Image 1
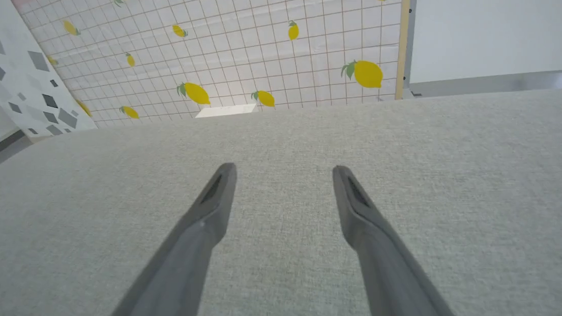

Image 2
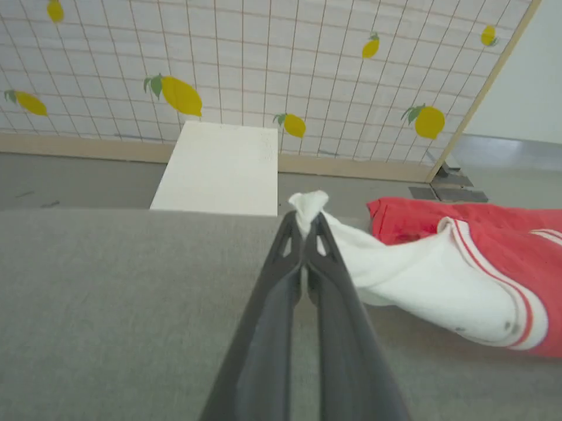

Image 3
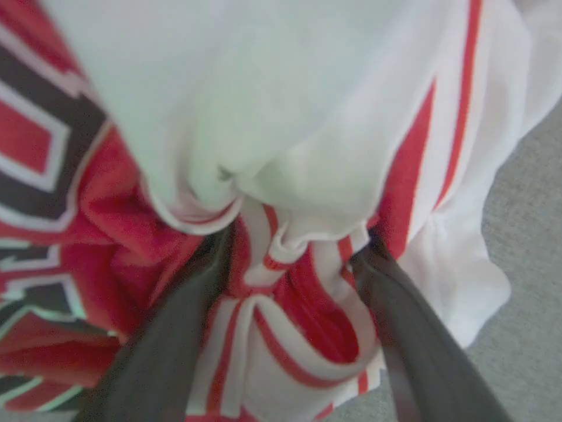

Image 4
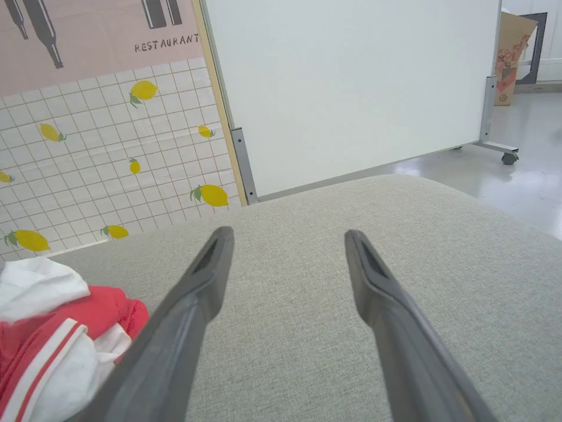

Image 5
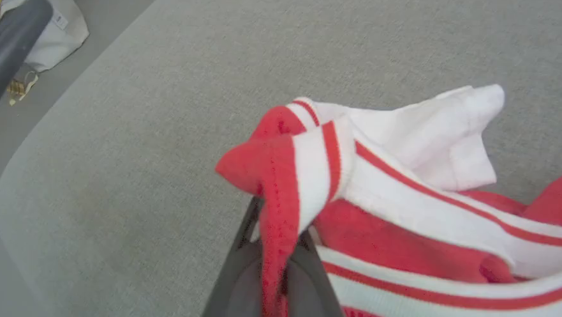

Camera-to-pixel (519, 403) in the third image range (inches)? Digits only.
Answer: 4.0
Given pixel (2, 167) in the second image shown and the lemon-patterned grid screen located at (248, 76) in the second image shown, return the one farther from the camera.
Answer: pixel (2, 167) in the second image shown
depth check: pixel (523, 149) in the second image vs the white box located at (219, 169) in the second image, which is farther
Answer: pixel (523, 149) in the second image
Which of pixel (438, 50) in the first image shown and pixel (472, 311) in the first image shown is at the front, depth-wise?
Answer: pixel (472, 311) in the first image shown
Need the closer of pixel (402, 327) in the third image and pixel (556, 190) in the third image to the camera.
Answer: pixel (402, 327) in the third image
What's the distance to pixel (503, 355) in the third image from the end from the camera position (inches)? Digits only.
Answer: 3.9
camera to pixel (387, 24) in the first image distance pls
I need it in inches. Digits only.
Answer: 25.9
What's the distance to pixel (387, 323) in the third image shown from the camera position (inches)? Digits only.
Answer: 2.9
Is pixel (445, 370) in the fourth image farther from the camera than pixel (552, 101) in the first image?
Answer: no
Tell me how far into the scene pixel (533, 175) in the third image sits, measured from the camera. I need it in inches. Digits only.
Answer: 3.5
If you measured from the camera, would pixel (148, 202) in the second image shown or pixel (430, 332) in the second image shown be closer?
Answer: pixel (430, 332) in the second image shown
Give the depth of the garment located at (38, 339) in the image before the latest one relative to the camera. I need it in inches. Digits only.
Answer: 7.5
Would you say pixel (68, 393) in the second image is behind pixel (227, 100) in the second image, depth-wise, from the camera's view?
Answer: no
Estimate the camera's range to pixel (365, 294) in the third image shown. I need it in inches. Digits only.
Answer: 3.3
